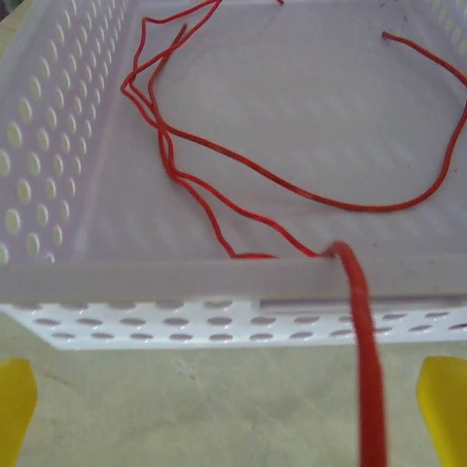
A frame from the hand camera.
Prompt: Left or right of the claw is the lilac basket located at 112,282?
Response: left

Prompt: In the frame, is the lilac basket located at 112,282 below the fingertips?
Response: no

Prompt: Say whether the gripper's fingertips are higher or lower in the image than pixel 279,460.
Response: higher

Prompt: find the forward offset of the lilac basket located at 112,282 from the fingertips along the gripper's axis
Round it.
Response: 0.01 m

